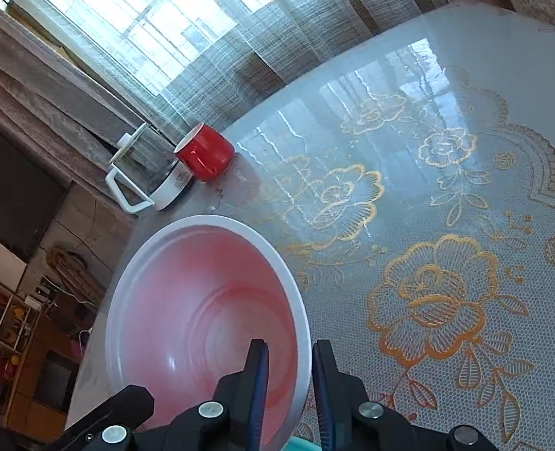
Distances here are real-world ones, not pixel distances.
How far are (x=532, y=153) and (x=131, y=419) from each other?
0.314 metres

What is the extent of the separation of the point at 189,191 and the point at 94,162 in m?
0.605

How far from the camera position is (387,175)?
27.9 cm

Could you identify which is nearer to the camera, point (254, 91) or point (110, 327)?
point (110, 327)

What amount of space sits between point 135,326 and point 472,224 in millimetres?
221

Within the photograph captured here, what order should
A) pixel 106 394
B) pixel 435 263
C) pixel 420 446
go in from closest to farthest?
pixel 420 446, pixel 435 263, pixel 106 394

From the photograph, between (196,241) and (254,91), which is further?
(254,91)

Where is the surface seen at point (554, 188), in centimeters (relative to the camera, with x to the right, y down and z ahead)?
(19.0, -3.4, 15.6)

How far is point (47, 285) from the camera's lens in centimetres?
192.2

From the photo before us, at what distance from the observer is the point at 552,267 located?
0.132 meters

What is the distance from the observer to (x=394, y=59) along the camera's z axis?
43.7 centimetres

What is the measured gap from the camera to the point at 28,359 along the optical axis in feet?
6.084

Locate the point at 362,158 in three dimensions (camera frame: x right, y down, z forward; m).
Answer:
(0.088, -0.071, 0.319)

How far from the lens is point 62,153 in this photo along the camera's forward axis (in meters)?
1.035

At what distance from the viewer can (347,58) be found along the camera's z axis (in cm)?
57.4

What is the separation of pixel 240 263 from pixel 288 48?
0.885 m

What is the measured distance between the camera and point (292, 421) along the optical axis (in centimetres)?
9.1

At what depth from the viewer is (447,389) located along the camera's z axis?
0.135 meters

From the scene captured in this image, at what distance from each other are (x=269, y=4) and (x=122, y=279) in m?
0.903

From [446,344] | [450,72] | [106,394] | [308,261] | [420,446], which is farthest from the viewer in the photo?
[106,394]

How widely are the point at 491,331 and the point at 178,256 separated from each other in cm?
17.5

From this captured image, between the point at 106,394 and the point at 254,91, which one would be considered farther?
the point at 254,91

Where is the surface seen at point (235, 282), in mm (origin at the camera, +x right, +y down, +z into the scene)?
(-22, 29, 158)
